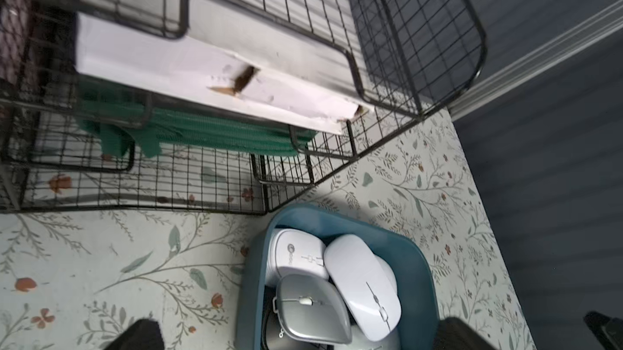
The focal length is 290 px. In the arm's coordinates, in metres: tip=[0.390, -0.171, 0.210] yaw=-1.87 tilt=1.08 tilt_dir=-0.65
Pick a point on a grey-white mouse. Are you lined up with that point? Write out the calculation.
Grey-white mouse: pixel (309, 307)
Where the gripper would land if lowered vertically: (163, 336)
Gap right in the image ≈ 0.120 m
Gap up in the image ≈ 0.022 m
Image right, in the arm's axes = (cos(yaw), sin(yaw)) = (cos(-1.87), sin(-1.87)) = (-0.295, -0.956)
Image up, in the arm's axes = (-sin(yaw), cos(yaw)) = (0.956, -0.295)
Move = gap right × image right + gap up × image up = 0.120 × (-0.295, -0.956) + 0.022 × (0.956, -0.295) = (-0.014, -0.121) m
New position = tip + move = (0.390, -0.171) + (-0.014, -0.121) = (0.376, -0.292) m
Length of the move = √((-0.014)² + (-0.121)²) = 0.122 m
Lined up (within 0.02 m)? 0.122 ≥ 0.02, so no
